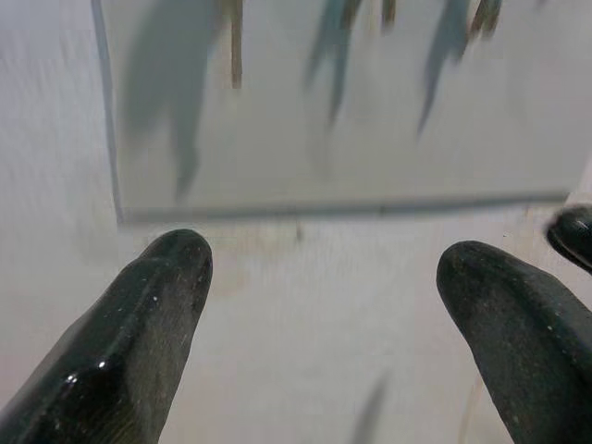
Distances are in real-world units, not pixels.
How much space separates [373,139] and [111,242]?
0.462 feet

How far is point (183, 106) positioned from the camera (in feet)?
0.54

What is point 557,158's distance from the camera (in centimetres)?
24.5

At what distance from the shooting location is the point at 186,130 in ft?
0.55

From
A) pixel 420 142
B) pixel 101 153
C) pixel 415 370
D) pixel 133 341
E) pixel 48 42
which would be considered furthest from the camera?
pixel 415 370

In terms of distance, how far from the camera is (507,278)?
0.07m

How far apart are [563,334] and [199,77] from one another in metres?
0.15

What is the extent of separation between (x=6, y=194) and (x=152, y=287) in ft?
0.44

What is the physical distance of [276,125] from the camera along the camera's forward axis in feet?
0.59

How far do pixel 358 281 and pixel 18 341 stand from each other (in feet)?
0.61

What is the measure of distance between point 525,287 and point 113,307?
2.95 inches

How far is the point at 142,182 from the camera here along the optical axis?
17.3cm

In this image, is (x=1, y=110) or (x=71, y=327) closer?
(x=71, y=327)

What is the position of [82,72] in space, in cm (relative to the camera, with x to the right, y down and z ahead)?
(-8.6, -5.9, 14.9)

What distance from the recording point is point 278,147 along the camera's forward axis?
0.18 m

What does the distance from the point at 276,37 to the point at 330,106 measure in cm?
4.0

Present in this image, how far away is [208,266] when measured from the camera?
3.95 inches

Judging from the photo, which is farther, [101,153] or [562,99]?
[562,99]

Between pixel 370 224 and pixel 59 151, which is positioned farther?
pixel 370 224

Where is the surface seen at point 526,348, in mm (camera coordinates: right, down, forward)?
(41, 23, 67)

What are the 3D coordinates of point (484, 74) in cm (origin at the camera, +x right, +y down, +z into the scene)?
(9.9, -7.9, 20.2)

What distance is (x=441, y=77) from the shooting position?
0.20 meters

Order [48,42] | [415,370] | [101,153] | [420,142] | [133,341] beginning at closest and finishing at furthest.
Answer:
[133,341]
[48,42]
[101,153]
[420,142]
[415,370]
